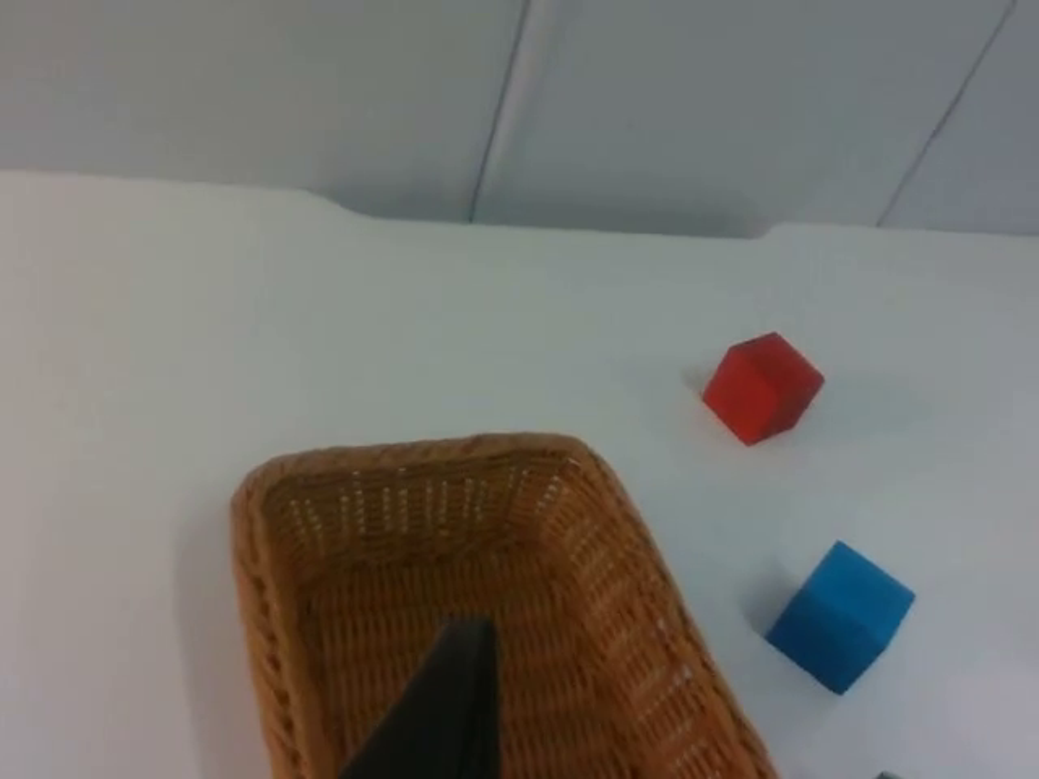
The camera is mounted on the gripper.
width of the red cube in scene (meters):
0.067
farther target (the red cube, the basket):
red cube
